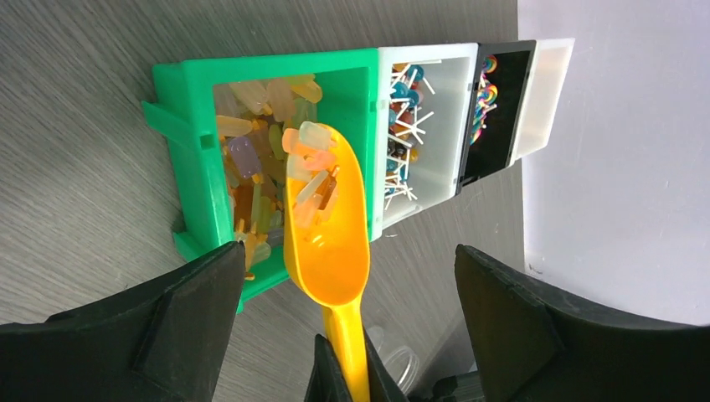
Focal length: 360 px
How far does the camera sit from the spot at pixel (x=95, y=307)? About 78 millimetres.
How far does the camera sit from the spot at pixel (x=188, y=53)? About 217 millimetres.
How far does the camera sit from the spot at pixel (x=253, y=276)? About 261 millimetres.
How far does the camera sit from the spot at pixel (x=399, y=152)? About 339 millimetres.
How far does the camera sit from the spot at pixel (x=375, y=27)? About 313 millimetres.
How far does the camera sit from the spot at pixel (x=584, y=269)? About 848 millimetres.
